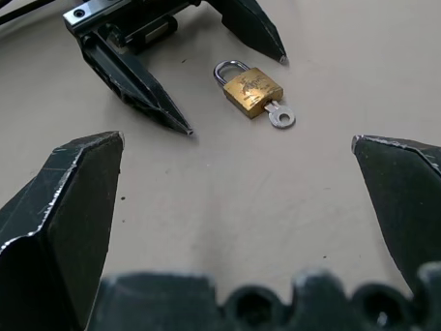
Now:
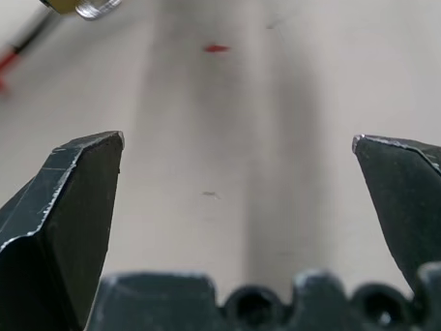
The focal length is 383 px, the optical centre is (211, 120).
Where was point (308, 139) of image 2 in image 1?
[201, 143]
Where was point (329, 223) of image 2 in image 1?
[216, 208]
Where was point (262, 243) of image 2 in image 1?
[158, 227]
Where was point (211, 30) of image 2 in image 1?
hidden
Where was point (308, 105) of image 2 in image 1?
[203, 117]
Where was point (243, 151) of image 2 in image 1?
[145, 152]
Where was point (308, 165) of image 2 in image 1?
[201, 163]
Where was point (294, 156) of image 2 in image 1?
[190, 156]
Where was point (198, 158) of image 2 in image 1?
hidden
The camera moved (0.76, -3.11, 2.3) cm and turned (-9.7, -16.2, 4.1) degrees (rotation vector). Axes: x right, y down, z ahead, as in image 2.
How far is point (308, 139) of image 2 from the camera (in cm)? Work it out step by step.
Match in image 1: (201, 143)
Lens distortion: small
Corrected for the turn = (201, 143) rotated by (9.7, 16.2, -4.1) degrees = (311, 74)
Disparity in y = 74 - 139 = -65 px
Pixels from centre = 74 - 120 = -46 px
Depth = (focal length * move down - pixels from centre * move ahead) / disparity = (383 * (-3.11) - (-46) * 2.3) / (-65) = (-1191.13 - (-105.8)) / (-65) = -1085.33 / (-65) = 16.7 cm
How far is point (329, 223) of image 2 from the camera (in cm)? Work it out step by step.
Match in image 1: (216, 208)
Lens distortion: small
Corrected for the turn = (216, 208) rotated by (9.7, 16.2, -4.1) degrees = (331, 139)
Disparity in y = 139 - 223 = -84 px
Pixels from centre = 139 - 120 = 19 px
Depth = (focal length * move down - pixels from centre * move ahead) / disparity = (383 * (-3.11) - 19 * 2.3) / (-84) = (-1191.13 - 43.7) / (-84) = -1234.83 / (-84) = 14.7 cm
